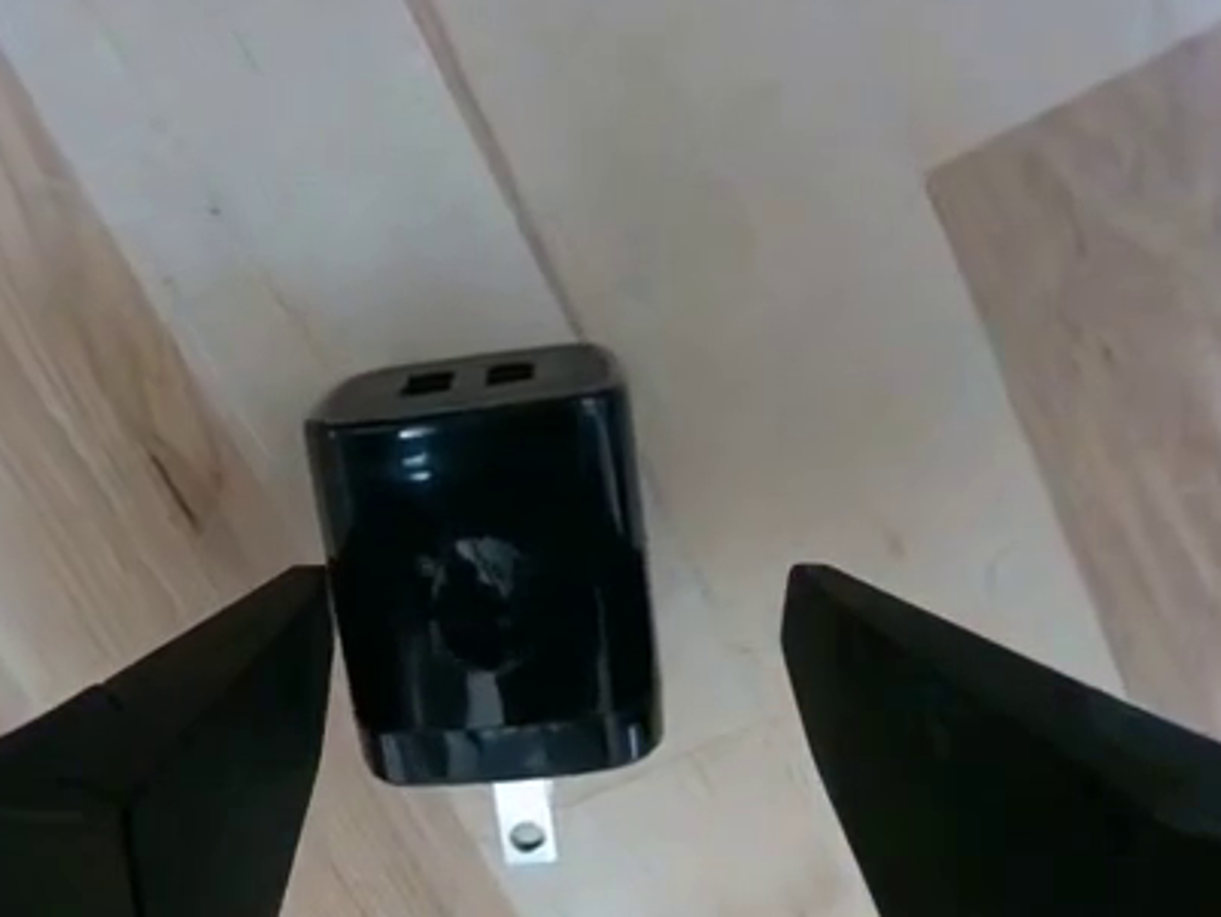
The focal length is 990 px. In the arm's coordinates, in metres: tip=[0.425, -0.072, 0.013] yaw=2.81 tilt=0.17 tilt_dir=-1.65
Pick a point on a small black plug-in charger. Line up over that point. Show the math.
Small black plug-in charger: at (481, 578)
Spot straight below the gripper: (568, 612)
Offset right in the picture ≈ -0.009 m
Offset up in the picture ≈ 0.008 m
Picture right, in the arm's axes = (cos(yaw), sin(yaw)) = (cos(2.81), sin(2.81)) = (-0.946, 0.326)
Picture up, in the arm's axes = (-sin(yaw), cos(yaw)) = (-0.326, -0.946)
Move = offset right × picture right + offset up × picture up = -0.009 × (-0.946, 0.326) + 0.008 × (-0.326, -0.946) = (0.006, -0.011) m
New position = tip + move = (0.425, -0.072) + (0.006, -0.011) = (0.431, -0.083) m
Distance to move = √(0.006² + (-0.011)²) = 0.013 m
Lined up already (within 0.02 m)? 0.013 < 0.02, so yes
